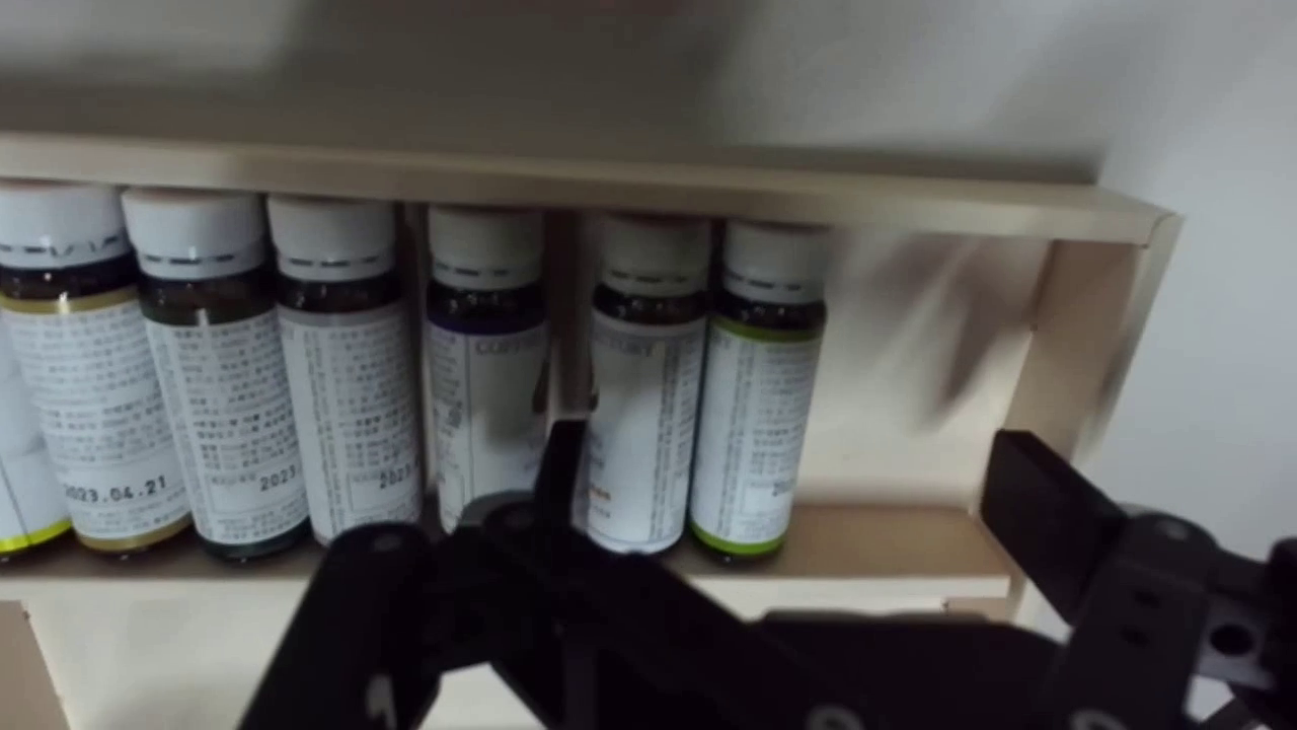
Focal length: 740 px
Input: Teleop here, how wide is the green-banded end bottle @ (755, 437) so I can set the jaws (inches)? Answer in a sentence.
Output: The real-world width of the green-banded end bottle @ (755, 437) is close to 0.9 inches.
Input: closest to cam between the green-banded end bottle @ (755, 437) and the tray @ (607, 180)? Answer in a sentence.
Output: Of the green-banded end bottle @ (755, 437) and the tray @ (607, 180), nearest the camera position is the tray.
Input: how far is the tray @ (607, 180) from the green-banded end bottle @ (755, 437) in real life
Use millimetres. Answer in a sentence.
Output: The vector from the green-banded end bottle @ (755, 437) to the tray @ (607, 180) has a length of 62 millimetres.
